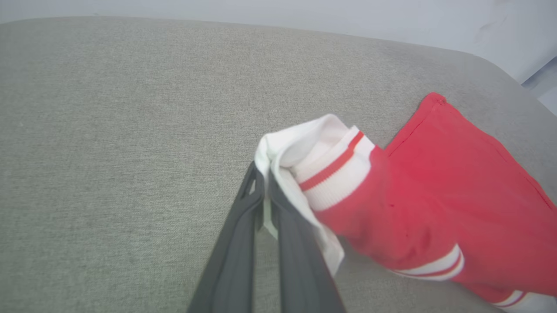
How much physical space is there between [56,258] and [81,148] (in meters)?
0.094

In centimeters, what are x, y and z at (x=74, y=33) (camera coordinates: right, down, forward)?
(-29.9, -17.2, 29.8)

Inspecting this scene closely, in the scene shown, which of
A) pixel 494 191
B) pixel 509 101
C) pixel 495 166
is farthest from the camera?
pixel 509 101

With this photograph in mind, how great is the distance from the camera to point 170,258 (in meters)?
0.154

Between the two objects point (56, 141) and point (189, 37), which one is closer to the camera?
point (56, 141)

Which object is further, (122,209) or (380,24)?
(380,24)

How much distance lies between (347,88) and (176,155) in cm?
23.7

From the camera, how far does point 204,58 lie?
29.2cm

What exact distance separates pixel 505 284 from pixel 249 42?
1.351 feet

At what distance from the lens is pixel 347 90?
0.297 m

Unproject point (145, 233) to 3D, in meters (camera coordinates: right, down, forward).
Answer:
(-0.100, 0.064, 0.159)

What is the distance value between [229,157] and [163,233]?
8.4cm

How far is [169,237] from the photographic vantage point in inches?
6.34

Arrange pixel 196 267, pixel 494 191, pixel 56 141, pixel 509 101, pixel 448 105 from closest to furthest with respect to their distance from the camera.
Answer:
pixel 196 267 → pixel 56 141 → pixel 494 191 → pixel 448 105 → pixel 509 101

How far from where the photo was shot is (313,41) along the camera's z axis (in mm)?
381

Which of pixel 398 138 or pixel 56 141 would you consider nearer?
pixel 56 141

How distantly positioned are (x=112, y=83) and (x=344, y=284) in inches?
12.34

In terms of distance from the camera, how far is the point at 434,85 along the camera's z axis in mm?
349

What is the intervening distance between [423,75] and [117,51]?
47.3cm

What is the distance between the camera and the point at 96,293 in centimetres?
13.6

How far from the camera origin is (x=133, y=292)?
14.0cm

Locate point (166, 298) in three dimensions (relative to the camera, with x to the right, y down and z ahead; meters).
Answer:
(-0.075, 0.103, 0.142)

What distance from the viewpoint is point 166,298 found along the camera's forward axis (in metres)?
0.142
